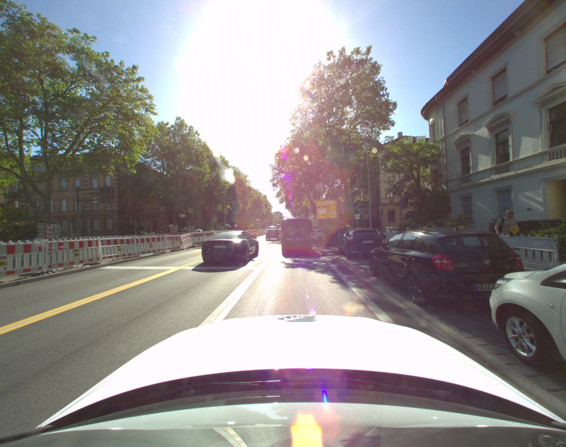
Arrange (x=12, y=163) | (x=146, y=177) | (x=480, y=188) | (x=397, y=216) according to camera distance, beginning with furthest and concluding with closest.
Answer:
1. (x=146, y=177)
2. (x=397, y=216)
3. (x=12, y=163)
4. (x=480, y=188)

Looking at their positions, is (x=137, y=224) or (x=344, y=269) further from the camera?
(x=137, y=224)

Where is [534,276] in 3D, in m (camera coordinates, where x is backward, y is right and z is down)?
(-2.32, 2.62, 0.54)

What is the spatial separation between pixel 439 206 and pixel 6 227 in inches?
1558

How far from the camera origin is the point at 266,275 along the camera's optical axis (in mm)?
7640

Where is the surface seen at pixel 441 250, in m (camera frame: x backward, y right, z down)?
(-3.86, 2.69, 0.45)

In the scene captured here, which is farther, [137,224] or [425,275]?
[137,224]

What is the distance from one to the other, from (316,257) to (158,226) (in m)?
52.3

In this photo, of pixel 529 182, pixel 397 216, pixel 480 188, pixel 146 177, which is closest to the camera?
pixel 529 182

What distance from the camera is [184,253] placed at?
14.4 m

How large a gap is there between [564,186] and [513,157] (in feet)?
9.49

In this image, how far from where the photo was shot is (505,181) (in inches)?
563

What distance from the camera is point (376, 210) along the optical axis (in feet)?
124

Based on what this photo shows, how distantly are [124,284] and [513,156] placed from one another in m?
20.5

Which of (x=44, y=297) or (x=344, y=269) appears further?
(x=344, y=269)

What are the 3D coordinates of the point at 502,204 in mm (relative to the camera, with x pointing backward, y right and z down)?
(-14730, 14370, -1230)

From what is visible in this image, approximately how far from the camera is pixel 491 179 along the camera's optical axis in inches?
599

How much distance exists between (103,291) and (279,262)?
644 cm

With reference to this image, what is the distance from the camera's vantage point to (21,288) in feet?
21.9

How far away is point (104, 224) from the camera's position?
4151cm

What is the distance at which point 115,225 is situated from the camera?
135 feet

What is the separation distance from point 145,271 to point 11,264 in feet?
48.6

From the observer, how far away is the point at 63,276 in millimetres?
7898
